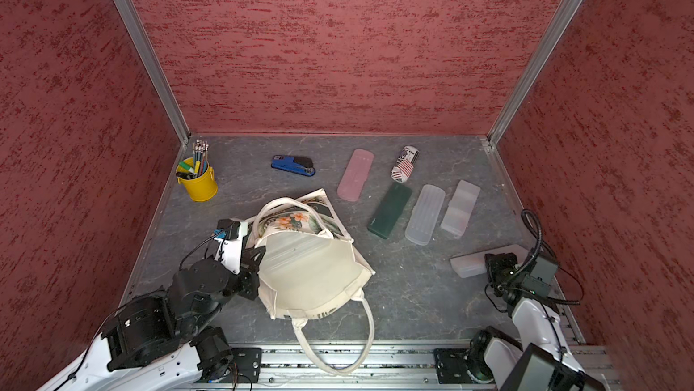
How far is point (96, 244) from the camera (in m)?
0.79
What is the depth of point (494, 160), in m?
1.21
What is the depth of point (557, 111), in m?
0.94
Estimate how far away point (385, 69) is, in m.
1.03
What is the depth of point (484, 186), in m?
1.10
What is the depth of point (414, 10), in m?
0.89
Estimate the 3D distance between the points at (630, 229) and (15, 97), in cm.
127.1
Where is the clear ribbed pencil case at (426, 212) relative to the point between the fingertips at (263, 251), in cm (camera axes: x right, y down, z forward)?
44.5, -3.1, 34.8
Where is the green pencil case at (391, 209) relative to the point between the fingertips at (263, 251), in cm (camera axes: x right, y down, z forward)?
33.8, -3.9, 36.4
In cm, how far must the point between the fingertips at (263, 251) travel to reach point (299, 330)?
20.0
